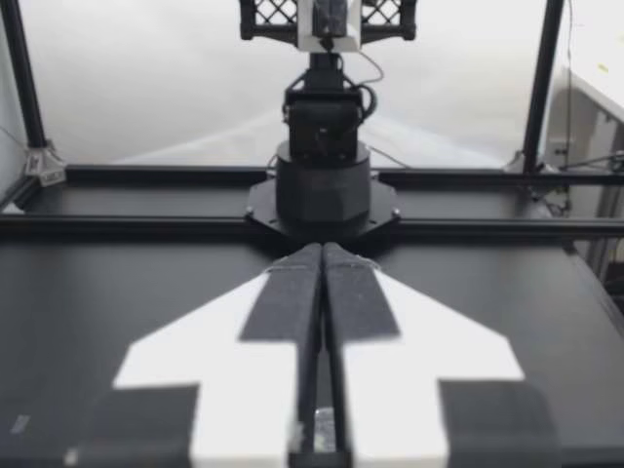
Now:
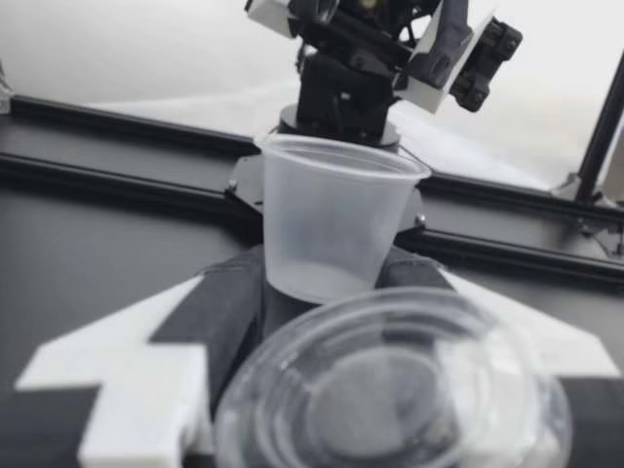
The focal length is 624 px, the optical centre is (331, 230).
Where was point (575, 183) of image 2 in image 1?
[521, 159]
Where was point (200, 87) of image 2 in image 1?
[208, 129]
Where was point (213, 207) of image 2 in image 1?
[237, 230]
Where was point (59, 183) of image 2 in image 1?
[121, 232]
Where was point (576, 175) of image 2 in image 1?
[521, 153]
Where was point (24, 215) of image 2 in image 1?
[104, 261]
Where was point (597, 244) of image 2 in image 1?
[544, 206]
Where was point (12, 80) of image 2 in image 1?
[62, 153]
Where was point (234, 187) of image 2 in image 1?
[251, 212]
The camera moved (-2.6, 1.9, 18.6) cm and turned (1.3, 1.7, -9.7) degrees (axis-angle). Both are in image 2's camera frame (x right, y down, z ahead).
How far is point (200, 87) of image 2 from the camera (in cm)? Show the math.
Same point in image 1: (208, 129)
Lens distortion: small
With the camera's turn undone = (208, 129) rotated by (-1.3, -1.7, 9.7) degrees = (207, 122)
Disparity in y = 122 − 87 = 35 px
Pixels from centre = 122 − 230 = -108 px
Depth = (focal length × move down − pixels from centre × move ahead) ÷ disparity = (624 × 1.9 − (-108) × 18.6) ÷ 35 = (1185.6 − (-2008.8)) ÷ 35 = 3194.4 ÷ 35 = 91.3 cm
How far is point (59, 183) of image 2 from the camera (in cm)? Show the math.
Same point in image 1: (121, 232)
Lens distortion: small
With the camera's turn undone = (121, 232) rotated by (-1.3, -1.7, 9.7) degrees = (102, 209)
Disparity in x = 102 − 59 = 43 px
Pixels from centre = 102 − 331 = -229 px
Depth = (focal length × move right − pixels from centre × move ahead) ÷ disparity = (624 × (-2.6) − (-229) × 18.6) ÷ 43 = (-1622.4 − (-4259.4)) ÷ 43 = 2637 ÷ 43 = 61.3 cm
